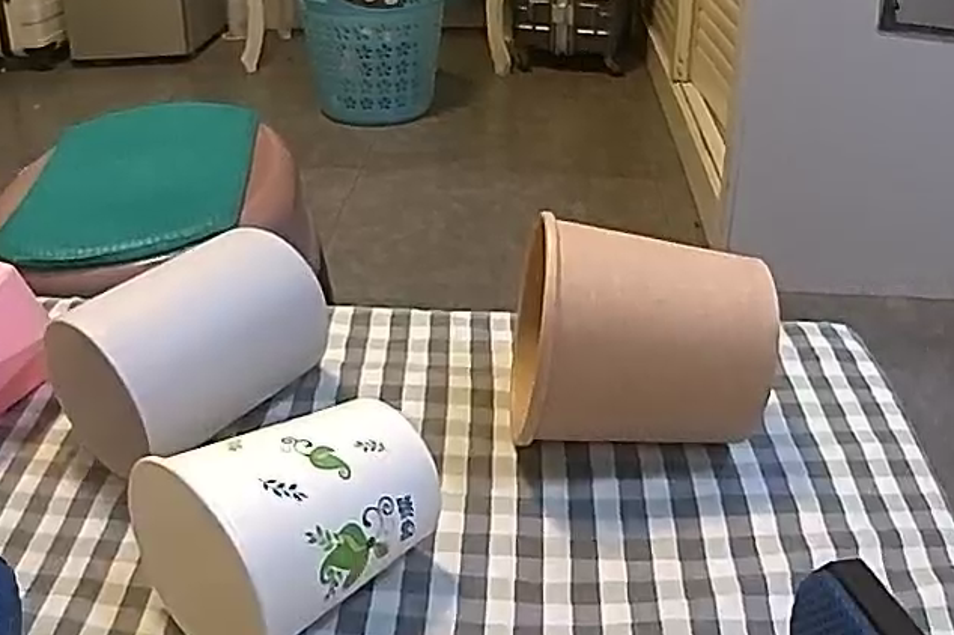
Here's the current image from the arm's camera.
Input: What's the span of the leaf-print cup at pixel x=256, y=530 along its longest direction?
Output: 97 millimetres, roughly.
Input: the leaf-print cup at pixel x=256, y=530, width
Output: The leaf-print cup at pixel x=256, y=530: about 59 millimetres.
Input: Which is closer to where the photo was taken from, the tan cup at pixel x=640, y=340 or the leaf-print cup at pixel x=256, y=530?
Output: That would be the leaf-print cup.
